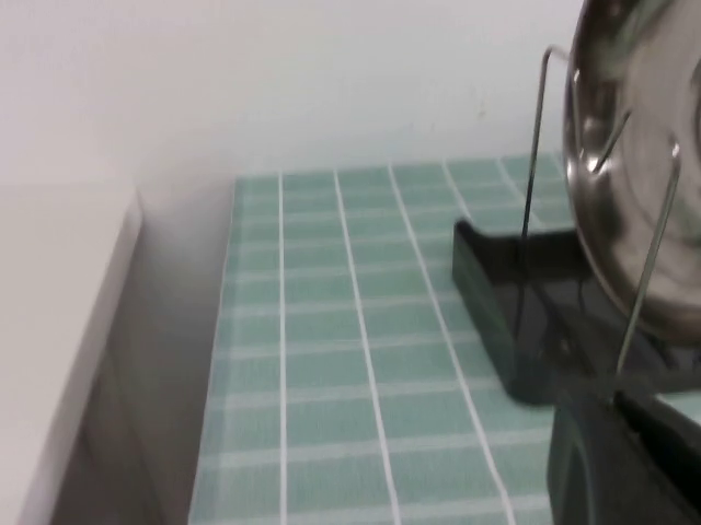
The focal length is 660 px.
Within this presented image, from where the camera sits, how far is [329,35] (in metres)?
0.562

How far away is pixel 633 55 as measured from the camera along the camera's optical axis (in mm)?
397

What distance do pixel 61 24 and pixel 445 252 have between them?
364 mm

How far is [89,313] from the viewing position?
468 millimetres

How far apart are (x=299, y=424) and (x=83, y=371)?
17.1 cm

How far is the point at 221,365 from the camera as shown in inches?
15.75

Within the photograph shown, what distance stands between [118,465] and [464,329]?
0.509 m

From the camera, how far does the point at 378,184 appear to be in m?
0.603

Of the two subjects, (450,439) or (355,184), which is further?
(355,184)

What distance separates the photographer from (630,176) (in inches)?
16.67

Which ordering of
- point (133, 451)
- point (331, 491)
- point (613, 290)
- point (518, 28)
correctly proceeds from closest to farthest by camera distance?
point (331, 491) → point (613, 290) → point (518, 28) → point (133, 451)

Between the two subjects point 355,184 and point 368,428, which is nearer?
point 368,428

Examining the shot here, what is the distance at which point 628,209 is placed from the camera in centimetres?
42.7

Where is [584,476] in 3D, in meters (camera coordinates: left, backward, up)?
(-0.032, -0.089, -0.028)

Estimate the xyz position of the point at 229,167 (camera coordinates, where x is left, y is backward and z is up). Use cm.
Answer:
(11.0, -62.7, 9.8)

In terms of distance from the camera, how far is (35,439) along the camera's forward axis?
370 mm

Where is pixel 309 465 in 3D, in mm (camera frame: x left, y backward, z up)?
(18, -333, -98)

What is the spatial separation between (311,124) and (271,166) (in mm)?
58

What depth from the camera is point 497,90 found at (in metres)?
0.598

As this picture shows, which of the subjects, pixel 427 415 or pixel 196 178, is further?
pixel 196 178

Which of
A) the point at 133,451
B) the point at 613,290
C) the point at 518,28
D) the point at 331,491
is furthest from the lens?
the point at 133,451

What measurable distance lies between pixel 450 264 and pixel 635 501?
0.412m

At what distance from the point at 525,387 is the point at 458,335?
0.226 feet
